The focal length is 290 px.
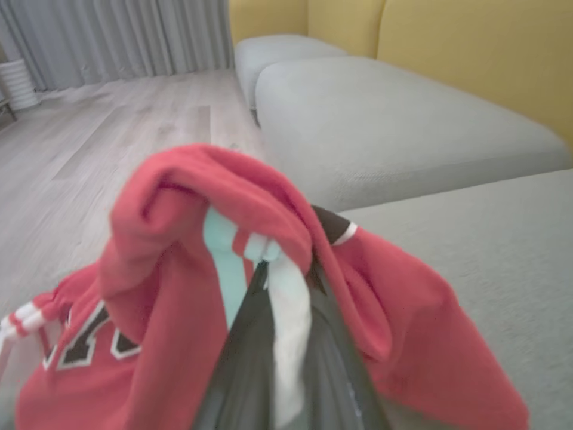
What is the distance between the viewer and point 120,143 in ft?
5.281

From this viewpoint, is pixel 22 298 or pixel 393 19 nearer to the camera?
pixel 22 298

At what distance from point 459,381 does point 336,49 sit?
1.842 meters

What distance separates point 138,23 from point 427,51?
9.385ft

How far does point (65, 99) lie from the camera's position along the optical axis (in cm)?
252.6

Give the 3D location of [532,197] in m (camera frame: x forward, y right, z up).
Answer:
(0.370, 0.320, 0.022)

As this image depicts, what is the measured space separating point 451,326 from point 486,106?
82.0cm

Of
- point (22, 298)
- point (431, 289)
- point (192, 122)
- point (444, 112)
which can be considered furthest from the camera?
point (192, 122)

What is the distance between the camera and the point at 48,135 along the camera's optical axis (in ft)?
5.903

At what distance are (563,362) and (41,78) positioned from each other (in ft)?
13.024

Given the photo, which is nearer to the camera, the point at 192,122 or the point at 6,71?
the point at 192,122

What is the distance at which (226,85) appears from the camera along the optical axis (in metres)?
2.485

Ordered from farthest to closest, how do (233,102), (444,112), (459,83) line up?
(233,102) > (459,83) > (444,112)

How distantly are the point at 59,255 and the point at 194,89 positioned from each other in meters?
1.947

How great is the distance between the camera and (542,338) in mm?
208

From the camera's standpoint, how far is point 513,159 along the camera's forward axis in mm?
570

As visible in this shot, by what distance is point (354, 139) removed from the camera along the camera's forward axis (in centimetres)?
60.1

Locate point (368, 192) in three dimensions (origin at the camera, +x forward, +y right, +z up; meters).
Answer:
(0.533, 0.150, 0.041)

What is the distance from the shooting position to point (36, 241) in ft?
3.146

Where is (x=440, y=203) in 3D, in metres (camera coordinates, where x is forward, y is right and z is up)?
(0.376, 0.199, 0.014)

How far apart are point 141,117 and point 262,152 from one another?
3.536 ft

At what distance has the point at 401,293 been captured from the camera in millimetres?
113
